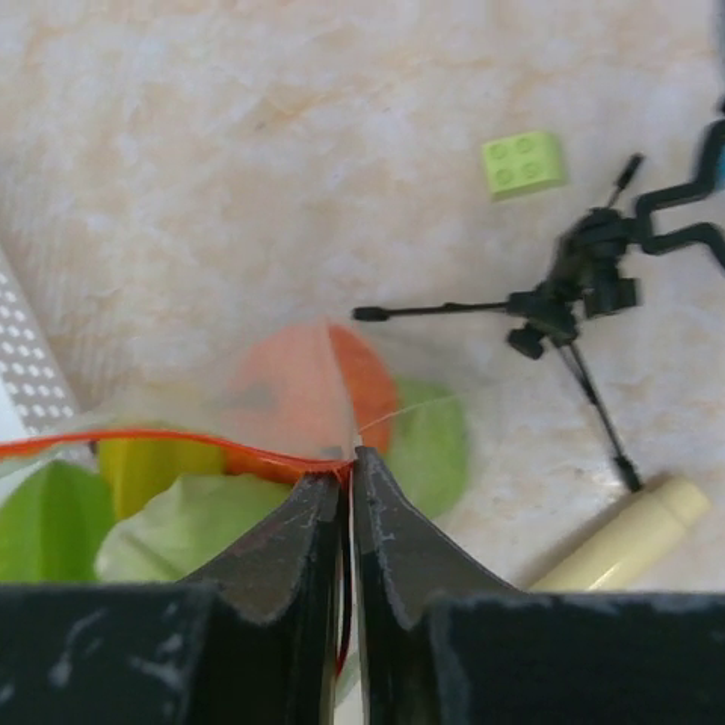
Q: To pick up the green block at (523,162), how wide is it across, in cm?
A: about 4.8 centimetres
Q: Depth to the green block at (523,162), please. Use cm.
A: about 39.4 centimetres
